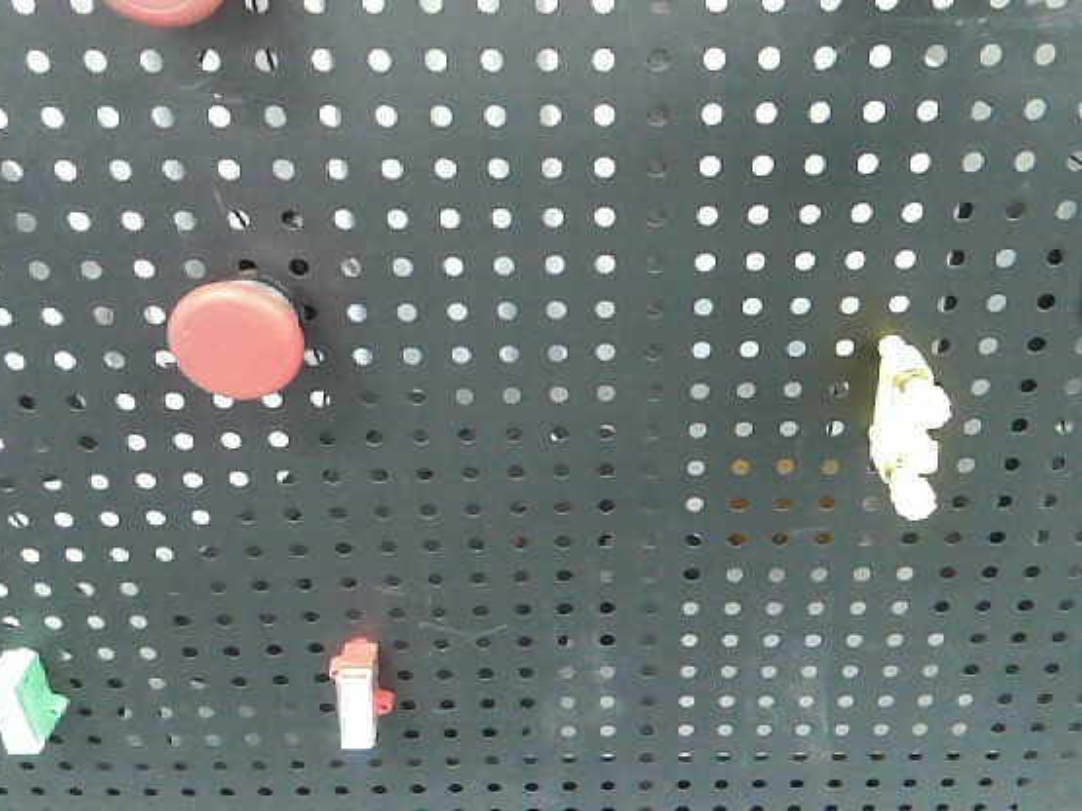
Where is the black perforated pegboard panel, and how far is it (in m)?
(431, 365), 0.315 m
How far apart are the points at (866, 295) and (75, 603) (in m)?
0.31
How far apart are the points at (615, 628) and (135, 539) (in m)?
0.18
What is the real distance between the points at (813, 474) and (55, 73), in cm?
26.8
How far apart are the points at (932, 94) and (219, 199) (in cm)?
21.5
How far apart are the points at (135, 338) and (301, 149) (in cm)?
8.7
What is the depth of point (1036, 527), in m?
0.35
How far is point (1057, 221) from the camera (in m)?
0.30
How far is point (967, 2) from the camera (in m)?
0.27
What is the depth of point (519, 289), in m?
0.30
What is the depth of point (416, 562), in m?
0.35
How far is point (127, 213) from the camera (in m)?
0.29
